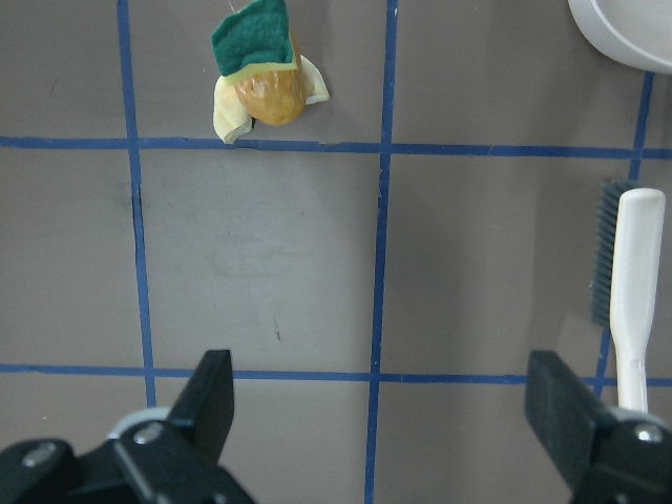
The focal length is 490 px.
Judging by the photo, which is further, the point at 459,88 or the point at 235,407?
the point at 235,407

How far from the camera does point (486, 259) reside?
18.80 inches

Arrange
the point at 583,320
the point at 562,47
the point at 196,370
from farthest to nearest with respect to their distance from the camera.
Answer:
the point at 583,320, the point at 562,47, the point at 196,370

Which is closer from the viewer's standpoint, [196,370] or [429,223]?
[196,370]

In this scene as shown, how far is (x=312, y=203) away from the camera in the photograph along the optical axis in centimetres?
46.8

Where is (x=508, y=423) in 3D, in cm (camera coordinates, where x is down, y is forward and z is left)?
(17.9, 50.4, -17.4)

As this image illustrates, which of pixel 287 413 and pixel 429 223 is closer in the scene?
pixel 429 223

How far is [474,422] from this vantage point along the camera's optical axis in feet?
1.65

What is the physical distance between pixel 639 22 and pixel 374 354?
399 mm

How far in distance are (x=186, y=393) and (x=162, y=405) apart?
0.43m

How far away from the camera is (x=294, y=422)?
0.50m

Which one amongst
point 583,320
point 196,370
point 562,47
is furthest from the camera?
point 583,320

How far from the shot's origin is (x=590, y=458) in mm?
104

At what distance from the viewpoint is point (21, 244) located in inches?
18.67

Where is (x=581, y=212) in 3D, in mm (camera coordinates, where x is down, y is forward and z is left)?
(-37, 470, -233)

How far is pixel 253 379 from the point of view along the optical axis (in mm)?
497

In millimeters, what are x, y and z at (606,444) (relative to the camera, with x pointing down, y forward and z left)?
(39, 98, -54)

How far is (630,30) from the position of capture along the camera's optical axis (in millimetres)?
443

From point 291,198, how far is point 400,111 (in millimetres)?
131

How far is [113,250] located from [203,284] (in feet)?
0.30

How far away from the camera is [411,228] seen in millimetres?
472

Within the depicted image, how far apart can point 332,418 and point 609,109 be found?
0.41 metres

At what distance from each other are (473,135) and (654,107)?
173 mm
